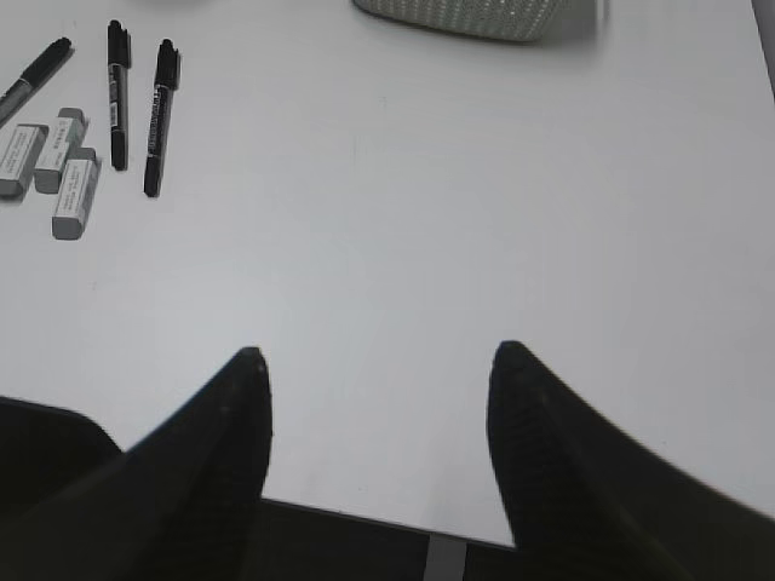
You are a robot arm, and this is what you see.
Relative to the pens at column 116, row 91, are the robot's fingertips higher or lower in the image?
Lower

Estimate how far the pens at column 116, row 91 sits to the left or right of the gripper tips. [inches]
Left 7.1 in

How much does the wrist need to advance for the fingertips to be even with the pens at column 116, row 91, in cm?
33.8 cm

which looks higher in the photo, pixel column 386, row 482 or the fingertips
The fingertips

